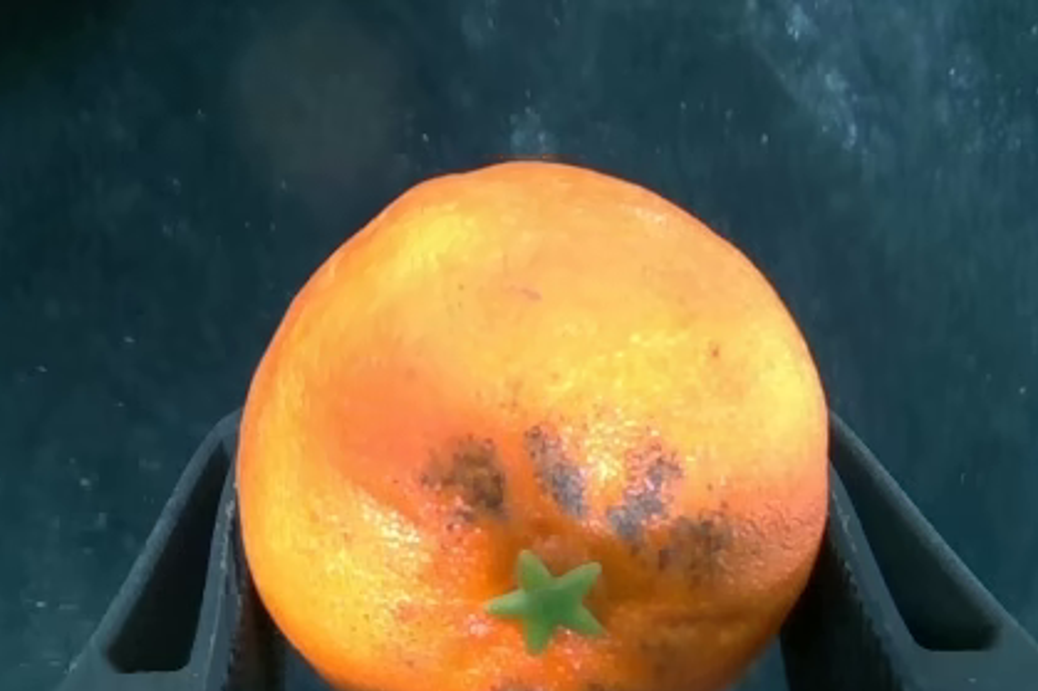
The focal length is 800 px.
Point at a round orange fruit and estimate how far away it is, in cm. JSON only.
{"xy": [531, 447], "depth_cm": 7.4}
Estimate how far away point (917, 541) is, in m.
0.091
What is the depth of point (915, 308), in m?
0.206
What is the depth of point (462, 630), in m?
0.077
